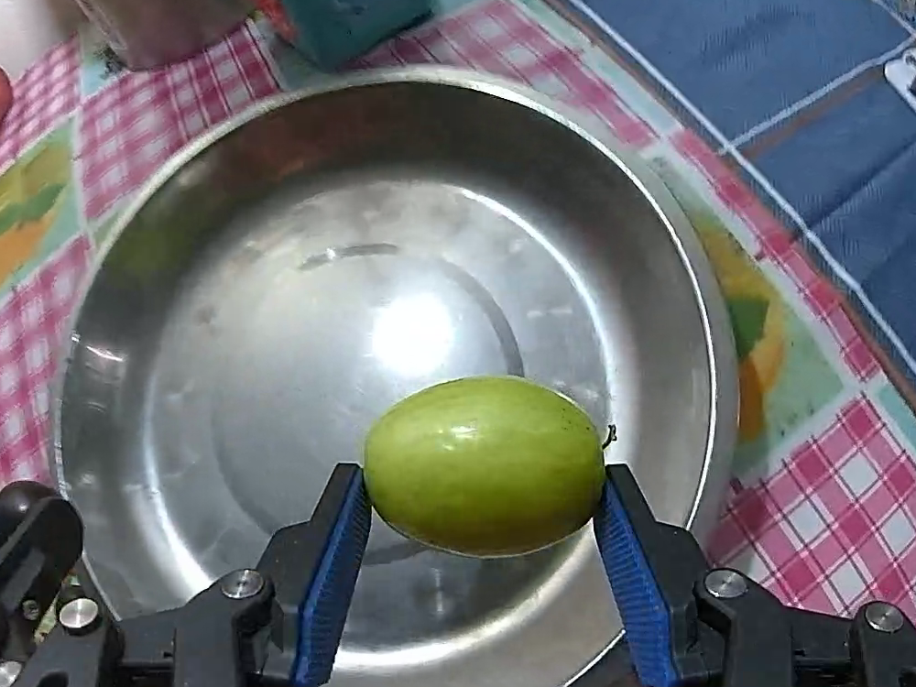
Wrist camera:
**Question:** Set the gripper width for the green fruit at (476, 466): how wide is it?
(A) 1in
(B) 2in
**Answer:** B

